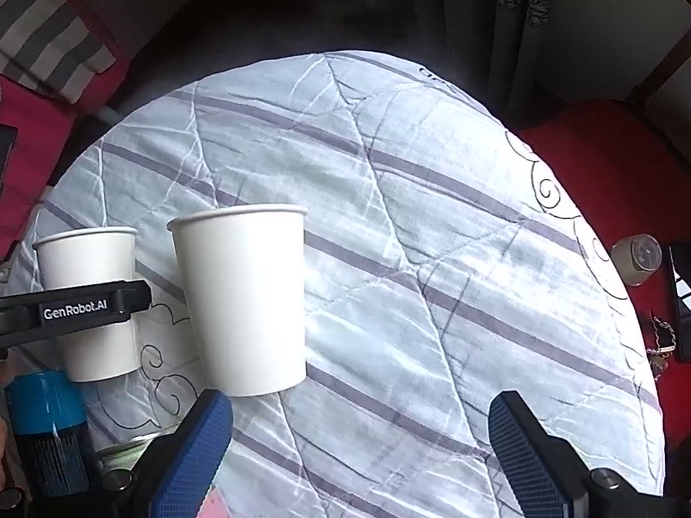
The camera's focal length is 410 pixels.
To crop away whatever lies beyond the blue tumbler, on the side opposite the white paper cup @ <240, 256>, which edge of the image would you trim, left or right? Left.
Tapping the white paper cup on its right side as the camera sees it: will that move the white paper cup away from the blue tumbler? No.
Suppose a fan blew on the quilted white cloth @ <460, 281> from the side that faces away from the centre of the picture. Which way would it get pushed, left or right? Left.
